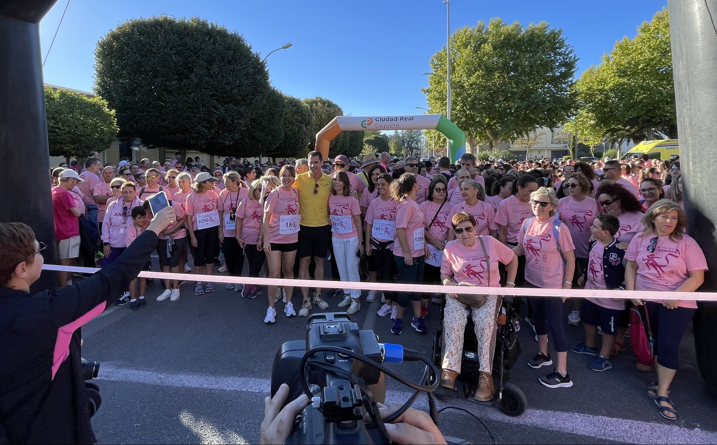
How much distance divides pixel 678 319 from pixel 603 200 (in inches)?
61.7

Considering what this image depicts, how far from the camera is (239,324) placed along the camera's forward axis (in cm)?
475

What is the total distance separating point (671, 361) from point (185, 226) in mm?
5851

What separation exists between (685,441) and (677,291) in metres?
1.01

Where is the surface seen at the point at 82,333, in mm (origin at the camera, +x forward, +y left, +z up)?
(4609, 3243, -1304)

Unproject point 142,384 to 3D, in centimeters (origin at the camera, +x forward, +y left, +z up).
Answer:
(341, 188, -141)

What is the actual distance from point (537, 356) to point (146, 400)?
344 centimetres

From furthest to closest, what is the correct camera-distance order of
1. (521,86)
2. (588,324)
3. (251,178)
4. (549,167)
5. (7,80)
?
1. (521,86)
2. (549,167)
3. (251,178)
4. (588,324)
5. (7,80)

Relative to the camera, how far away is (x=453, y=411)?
3035 mm

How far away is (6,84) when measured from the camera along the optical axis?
8.23ft

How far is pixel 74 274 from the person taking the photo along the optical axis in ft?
20.2

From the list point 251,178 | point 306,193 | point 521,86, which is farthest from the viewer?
point 521,86

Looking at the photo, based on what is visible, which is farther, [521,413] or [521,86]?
[521,86]

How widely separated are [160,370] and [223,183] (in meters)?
4.45

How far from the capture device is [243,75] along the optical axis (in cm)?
2341

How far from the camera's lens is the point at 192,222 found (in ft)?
19.1

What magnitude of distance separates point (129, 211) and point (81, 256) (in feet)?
4.36

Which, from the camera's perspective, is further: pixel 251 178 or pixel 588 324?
pixel 251 178

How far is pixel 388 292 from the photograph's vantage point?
4.97m

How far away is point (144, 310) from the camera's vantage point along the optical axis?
5.29 meters

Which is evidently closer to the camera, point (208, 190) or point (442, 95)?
point (208, 190)

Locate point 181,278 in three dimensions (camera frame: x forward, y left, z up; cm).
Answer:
(294, 133, -42)

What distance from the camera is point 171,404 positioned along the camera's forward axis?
311 centimetres
